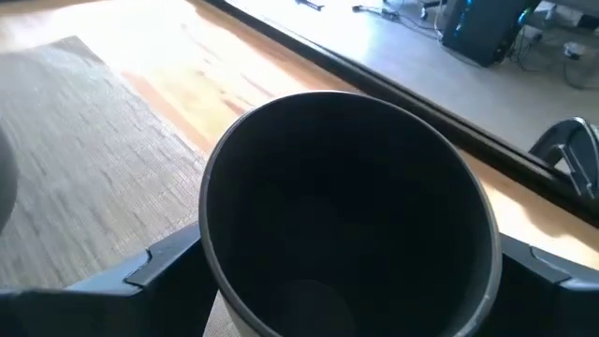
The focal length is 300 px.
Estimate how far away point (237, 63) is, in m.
0.387
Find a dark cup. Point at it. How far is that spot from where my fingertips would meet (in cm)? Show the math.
Where the fingertips would meet: pixel (333, 222), depth: about 10.9 cm
Dark cup: pixel (350, 234), depth: about 13.3 cm
Forward = object depth - fingertip depth = 13.3 - 10.9 = 2.4 cm
Right of the fingertips: about 1.0 cm
Down from the fingertips: about 1.0 cm
Distance = sqrt(forward^2 + right^2 + down^2) = sqrt(2.4^2 + 1.0^2 + 1.0^2) = 2.8 cm
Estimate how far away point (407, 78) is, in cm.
214.6
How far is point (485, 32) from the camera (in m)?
2.299
